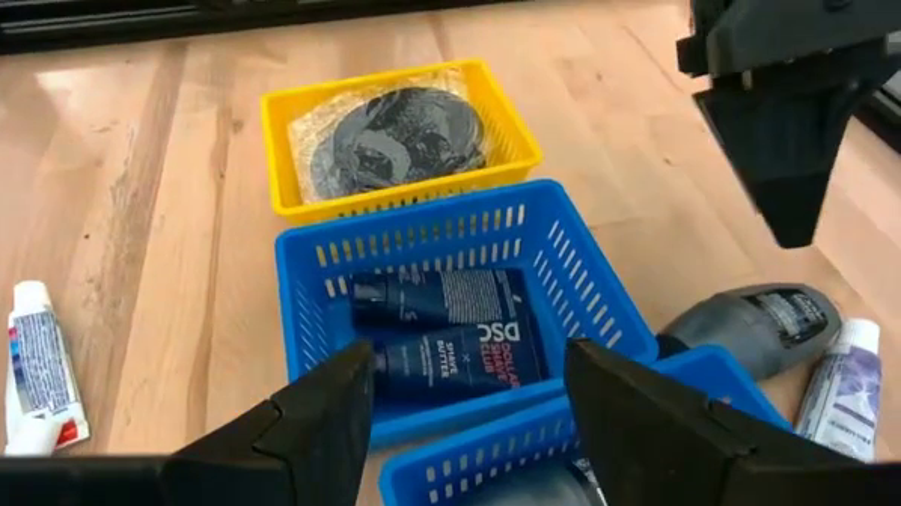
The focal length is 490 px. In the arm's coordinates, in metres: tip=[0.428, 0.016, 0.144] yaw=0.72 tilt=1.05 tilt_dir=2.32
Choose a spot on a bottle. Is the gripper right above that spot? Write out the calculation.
Bottle: pixel (772, 323)
Going straight down, the gripper lands at: (461, 497)
Offset right in the image ≈ 0.150 m
Offset up in the image ≈ 0.073 m
Image right, in the arm's axes = (cos(yaw), sin(yaw)) = (cos(0.72), sin(0.72)) = (0.752, 0.659)
Image up, in the arm's axes = (-sin(yaw), cos(yaw)) = (-0.659, 0.752)
Move = offset right * image right + offset up * image up = 0.150 * (0.752, 0.659) + 0.073 * (-0.659, 0.752) = (0.065, 0.154) m
Target = tip + move = (0.428, 0.016) + (0.065, 0.154) = (0.493, 0.170) m
Length of the move = sqrt(0.065^2 + 0.154^2) = 0.167 m
Lined up (within 0.02 m)? 0.167 >= 0.02, so no
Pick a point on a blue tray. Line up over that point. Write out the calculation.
Blue tray: pixel (511, 226)
Going straight down, the gripper lands at: (461, 497)
Offset right in the image ≈ 0.035 m
Offset up in the image ≈ 0.141 m
Image right, in the arm's axes = (cos(yaw), sin(yaw)) = (cos(0.72), sin(0.72)) = (0.752, 0.659)
Image up, in the arm's axes = (-sin(yaw), cos(yaw)) = (-0.659, 0.752)
Move = offset right * image right + offset up * image up = 0.035 * (0.752, 0.659) + 0.141 * (-0.659, 0.752) = (-0.067, 0.129) m
Target = tip + move = (0.428, 0.016) + (-0.067, 0.129) = (0.361, 0.145) m
Length of the move = sqrt((-0.067)^2 + 0.129^2) = 0.145 m
Lined up before the move (within 0.02 m)? 0.145 >= 0.02, so no
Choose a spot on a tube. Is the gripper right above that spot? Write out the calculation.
Tube: pixel (42, 399)
Going straight down, the gripper lands at: (461, 497)
Offset right in the image ≈ -0.208 m
Offset up in the image ≈ 0.053 m
Image right, in the arm's axes = (cos(yaw), sin(yaw)) = (cos(0.72), sin(0.72)) = (0.752, 0.659)
Image up, in the arm's axes = (-sin(yaw), cos(yaw)) = (-0.659, 0.752)
Move = offset right * image right + offset up * image up = -0.208 * (0.752, 0.659) + 0.053 * (-0.659, 0.752) = (-0.191, -0.097) m
Target = tip + move = (0.428, 0.016) + (-0.191, -0.097) = (0.237, -0.081) m
Length of the move = sqrt((-0.191)^2 + (-0.097)^2) = 0.214 m
Lined up (within 0.02 m)? 0.214 >= 0.02, so no
